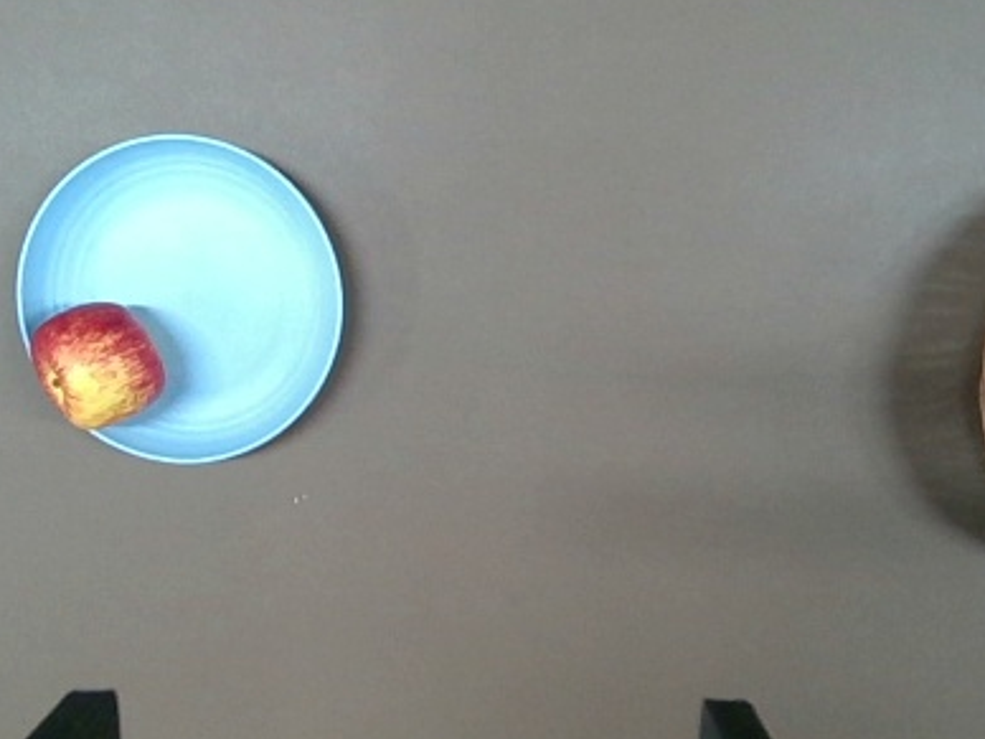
### A person stands in front of the camera, facing it. Which of their hands, left or right, is nearer to the apple at (95,359)?
right

### Which way, left or right, should you tell someone standing behind the camera and facing the same way to turn so the apple at (95,359) is straight ahead?
left

